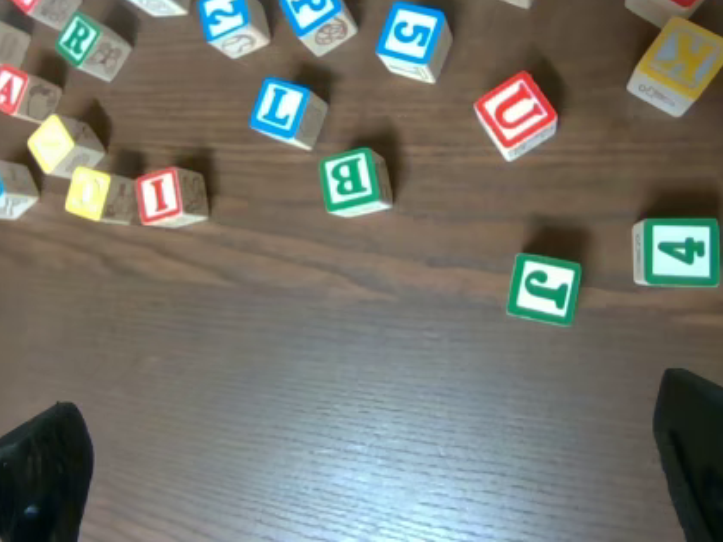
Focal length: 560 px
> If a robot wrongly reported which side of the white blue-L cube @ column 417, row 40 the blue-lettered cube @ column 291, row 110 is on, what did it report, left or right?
Right
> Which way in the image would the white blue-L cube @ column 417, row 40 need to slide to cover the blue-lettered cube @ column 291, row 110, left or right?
Left
